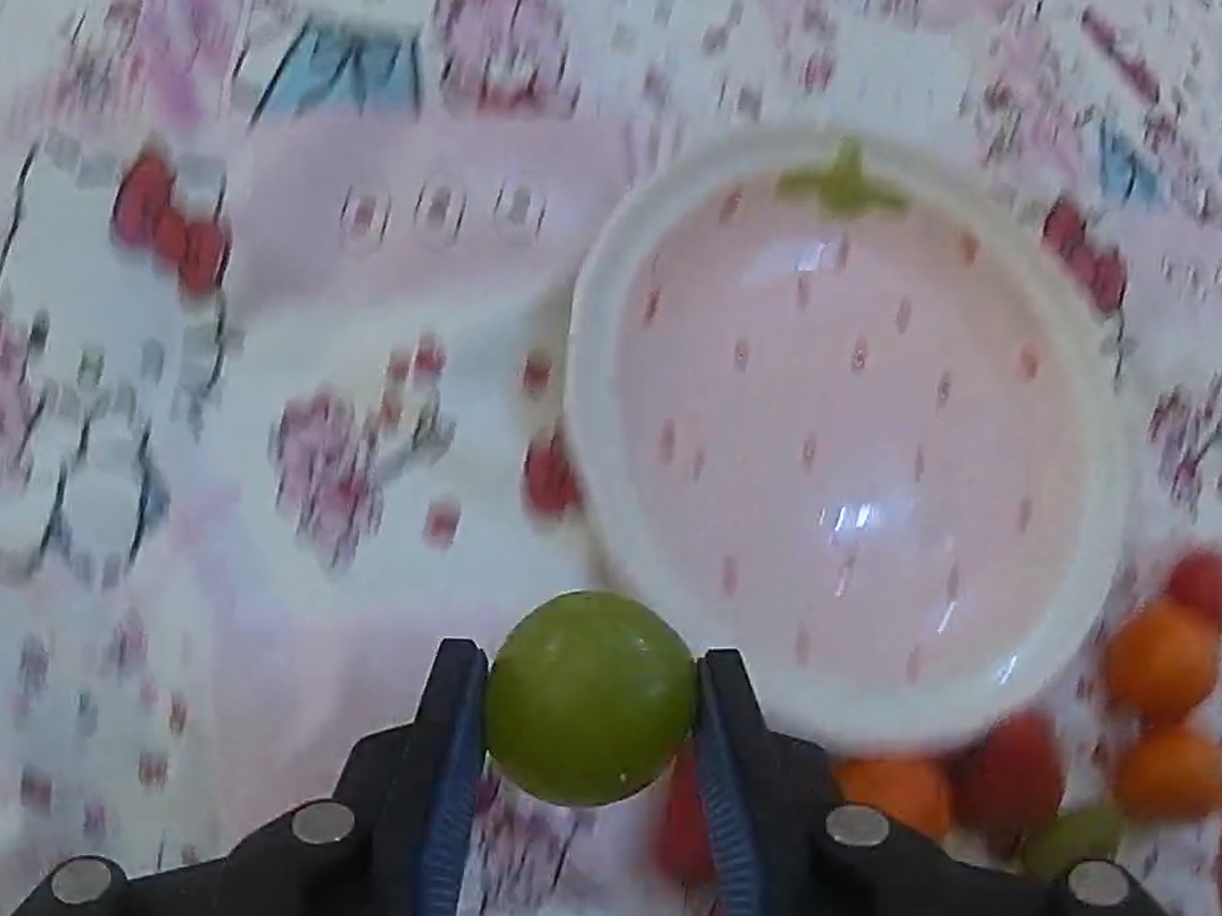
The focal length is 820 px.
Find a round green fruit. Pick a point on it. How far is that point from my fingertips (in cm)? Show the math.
Where the fingertips would meet: pixel (583, 676), depth ≈ 13.1 cm
Round green fruit: pixel (589, 697), depth ≈ 11.2 cm
Ahead = object depth - fingertip depth = 11.2 - 13.1 = -1.9 cm
Right of the fingertips ≈ 0.1 cm
Down from the fingertips ≈ -0.2 cm
Distance = sqrt(ahead^2 + right^2 + down^2) = sqrt((-1.9)^2 + 0.1^2 + (-0.2)^2) = 1.9 cm
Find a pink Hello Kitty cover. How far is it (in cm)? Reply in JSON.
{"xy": [184, 277], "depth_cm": 20.8}
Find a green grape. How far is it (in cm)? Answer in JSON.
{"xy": [1072, 841], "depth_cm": 19.7}
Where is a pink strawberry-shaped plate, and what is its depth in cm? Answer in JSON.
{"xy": [847, 410], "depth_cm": 25.4}
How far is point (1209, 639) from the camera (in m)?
0.220
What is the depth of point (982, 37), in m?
0.290
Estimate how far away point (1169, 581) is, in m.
0.254
